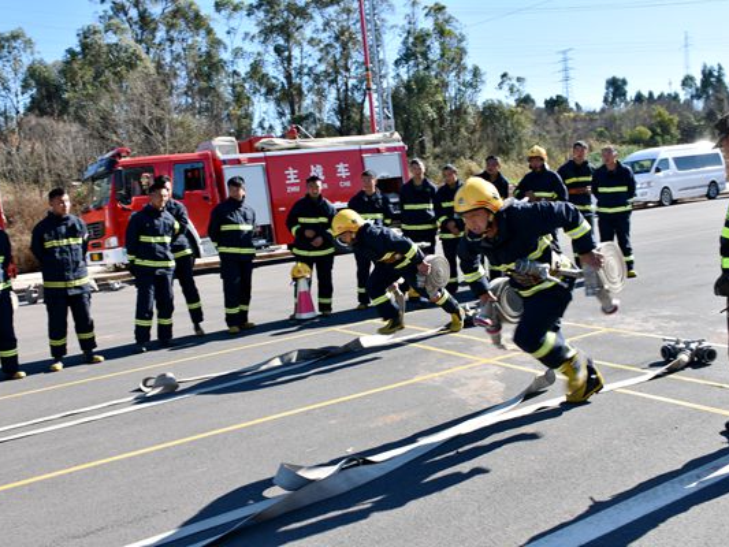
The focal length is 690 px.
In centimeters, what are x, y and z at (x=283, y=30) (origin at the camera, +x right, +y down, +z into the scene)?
(-370, -1114, 3187)

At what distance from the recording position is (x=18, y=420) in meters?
6.27

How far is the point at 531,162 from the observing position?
1037 centimetres

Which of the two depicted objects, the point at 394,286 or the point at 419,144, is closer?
the point at 394,286

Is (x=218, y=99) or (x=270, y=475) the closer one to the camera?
(x=270, y=475)

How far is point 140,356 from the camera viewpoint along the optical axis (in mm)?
8579

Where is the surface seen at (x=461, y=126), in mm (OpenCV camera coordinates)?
(5039, -7627, 35985)

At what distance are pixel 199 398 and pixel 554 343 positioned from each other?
130 inches

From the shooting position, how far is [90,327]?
8377 millimetres

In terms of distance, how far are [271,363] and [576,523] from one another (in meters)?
4.22

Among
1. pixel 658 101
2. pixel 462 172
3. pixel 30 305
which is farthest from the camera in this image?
pixel 658 101

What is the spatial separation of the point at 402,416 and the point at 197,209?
13.0 metres

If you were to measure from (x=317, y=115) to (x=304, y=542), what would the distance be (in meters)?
31.0

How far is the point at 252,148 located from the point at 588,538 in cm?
1661

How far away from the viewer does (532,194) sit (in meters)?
10.4

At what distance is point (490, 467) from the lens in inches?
171

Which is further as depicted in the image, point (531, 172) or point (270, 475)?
point (531, 172)

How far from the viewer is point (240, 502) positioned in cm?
415

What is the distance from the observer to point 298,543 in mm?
3605

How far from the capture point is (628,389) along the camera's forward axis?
18.1 feet

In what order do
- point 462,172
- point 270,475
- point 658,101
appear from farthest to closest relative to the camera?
point 658,101
point 462,172
point 270,475

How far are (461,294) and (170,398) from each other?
214 inches

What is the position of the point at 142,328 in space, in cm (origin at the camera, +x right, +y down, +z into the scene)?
(-280, 70, 877)
